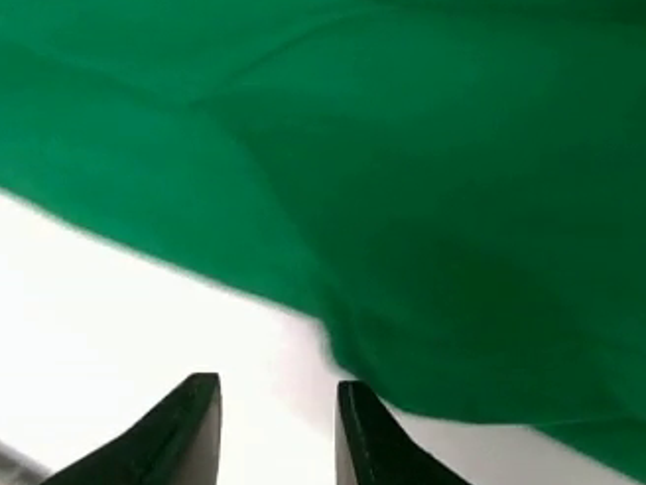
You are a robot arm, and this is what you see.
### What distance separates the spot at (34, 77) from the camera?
Depth: 190 millimeters.

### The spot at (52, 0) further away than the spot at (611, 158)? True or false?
True.

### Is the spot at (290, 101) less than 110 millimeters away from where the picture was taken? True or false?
False.

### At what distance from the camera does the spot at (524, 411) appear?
The spot at (524, 411) sits about 173 millimeters away.

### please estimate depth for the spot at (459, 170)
I'd estimate 154 millimeters.

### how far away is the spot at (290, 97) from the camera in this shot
Roughly 159 millimeters from the viewpoint.

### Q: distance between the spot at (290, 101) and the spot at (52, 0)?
Somewhere around 60 millimeters.

